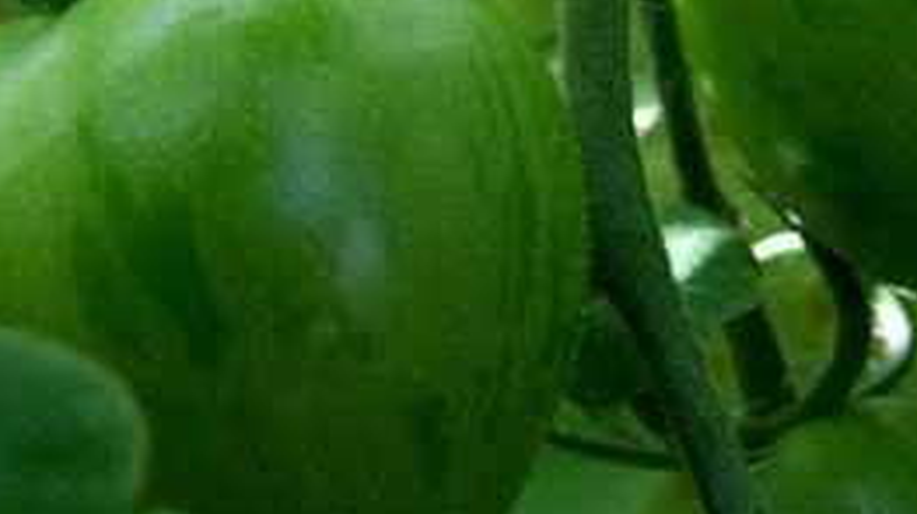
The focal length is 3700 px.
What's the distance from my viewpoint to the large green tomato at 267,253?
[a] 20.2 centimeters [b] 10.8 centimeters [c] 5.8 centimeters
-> a
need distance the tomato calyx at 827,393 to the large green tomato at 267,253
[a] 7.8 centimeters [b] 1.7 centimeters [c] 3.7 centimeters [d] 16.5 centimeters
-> a
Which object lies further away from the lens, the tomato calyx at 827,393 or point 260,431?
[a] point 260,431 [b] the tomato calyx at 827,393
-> b
